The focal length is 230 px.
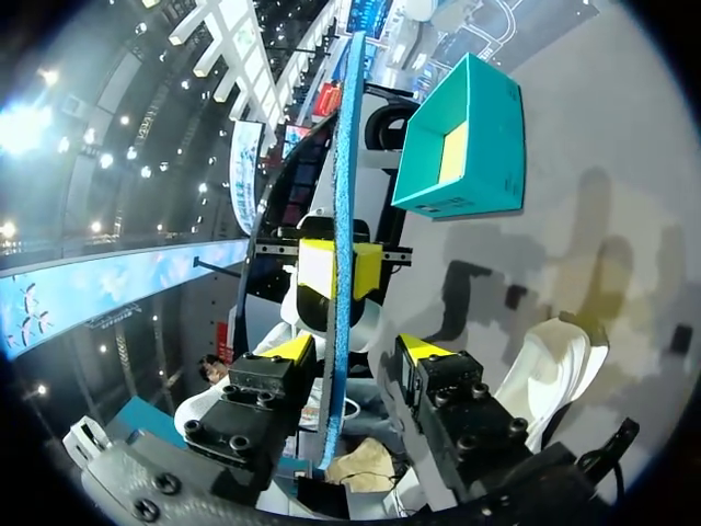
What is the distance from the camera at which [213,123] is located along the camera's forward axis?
4961 mm

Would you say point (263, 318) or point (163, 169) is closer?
point (263, 318)

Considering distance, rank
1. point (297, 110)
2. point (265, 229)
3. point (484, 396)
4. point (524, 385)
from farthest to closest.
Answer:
point (297, 110) → point (265, 229) → point (524, 385) → point (484, 396)

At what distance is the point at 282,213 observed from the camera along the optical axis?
8.534ft

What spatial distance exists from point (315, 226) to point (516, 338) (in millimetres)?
330

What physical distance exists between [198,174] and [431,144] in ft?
22.253

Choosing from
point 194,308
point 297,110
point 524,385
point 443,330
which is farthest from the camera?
point 297,110

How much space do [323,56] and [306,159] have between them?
22.334 feet

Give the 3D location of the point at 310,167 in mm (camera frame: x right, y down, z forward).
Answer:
(-524, -992, 2536)

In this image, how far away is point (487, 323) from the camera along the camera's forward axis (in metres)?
0.354

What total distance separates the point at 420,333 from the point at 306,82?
8.328m

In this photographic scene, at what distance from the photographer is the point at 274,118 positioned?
6254 mm

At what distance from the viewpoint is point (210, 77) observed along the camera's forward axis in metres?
4.044

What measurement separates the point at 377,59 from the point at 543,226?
736.2cm

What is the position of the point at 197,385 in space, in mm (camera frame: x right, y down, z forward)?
(-5470, 4586, 5687)

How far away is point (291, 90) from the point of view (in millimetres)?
6166

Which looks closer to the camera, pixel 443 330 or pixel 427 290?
pixel 443 330

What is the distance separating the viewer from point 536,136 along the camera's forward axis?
285mm

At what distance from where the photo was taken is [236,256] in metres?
6.807

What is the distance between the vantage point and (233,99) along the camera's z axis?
5233mm

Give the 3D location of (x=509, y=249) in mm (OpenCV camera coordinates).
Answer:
(270, -6, 344)

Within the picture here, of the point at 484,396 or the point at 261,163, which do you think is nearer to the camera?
the point at 484,396

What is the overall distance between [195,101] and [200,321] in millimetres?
6471
